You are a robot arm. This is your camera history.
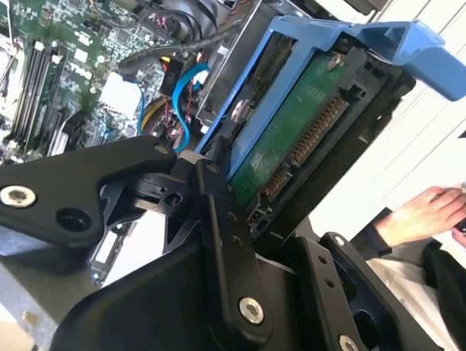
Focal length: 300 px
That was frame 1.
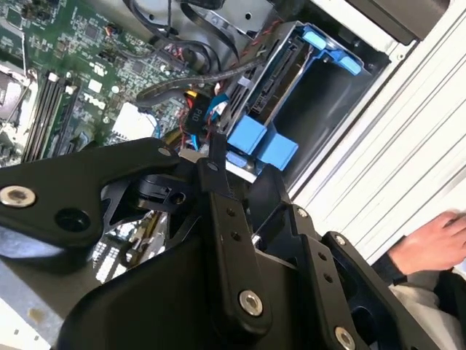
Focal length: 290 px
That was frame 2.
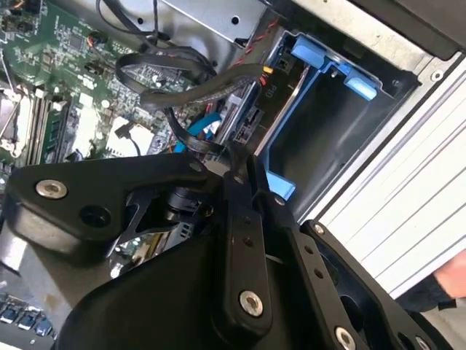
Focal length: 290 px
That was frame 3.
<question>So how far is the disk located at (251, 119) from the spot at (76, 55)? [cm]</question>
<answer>23cm</answer>
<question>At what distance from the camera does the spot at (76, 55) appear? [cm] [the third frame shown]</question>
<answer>29cm</answer>
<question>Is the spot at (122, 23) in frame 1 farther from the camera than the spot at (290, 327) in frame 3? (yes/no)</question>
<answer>yes</answer>
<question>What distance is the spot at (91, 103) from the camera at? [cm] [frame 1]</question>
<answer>39cm</answer>
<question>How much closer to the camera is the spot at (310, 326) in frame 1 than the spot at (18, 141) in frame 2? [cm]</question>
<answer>29cm</answer>
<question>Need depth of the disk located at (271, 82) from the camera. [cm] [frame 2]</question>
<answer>21cm</answer>
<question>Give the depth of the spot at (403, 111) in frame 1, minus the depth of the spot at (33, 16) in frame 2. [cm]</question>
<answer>11cm</answer>
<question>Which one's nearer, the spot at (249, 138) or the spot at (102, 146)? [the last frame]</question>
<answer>the spot at (249, 138)</answer>
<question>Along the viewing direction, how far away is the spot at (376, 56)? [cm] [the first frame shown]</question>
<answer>9cm</answer>
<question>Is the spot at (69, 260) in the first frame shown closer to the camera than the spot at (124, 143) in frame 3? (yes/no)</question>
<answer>yes</answer>
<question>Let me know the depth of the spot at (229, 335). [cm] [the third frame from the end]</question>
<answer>6cm</answer>
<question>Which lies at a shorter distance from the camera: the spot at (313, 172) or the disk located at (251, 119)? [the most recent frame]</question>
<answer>the disk located at (251, 119)</answer>
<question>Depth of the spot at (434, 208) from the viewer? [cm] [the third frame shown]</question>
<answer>35cm</answer>
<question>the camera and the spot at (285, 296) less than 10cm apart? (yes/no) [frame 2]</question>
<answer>yes</answer>
